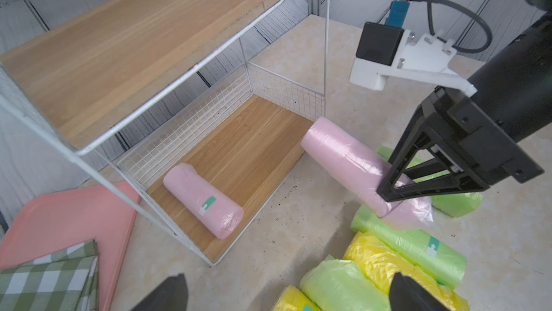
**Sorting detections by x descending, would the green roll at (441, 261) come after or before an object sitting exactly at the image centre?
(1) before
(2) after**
1

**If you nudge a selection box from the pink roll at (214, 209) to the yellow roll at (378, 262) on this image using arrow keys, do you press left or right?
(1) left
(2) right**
2

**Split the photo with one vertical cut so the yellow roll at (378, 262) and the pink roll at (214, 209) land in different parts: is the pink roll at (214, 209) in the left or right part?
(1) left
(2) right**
1

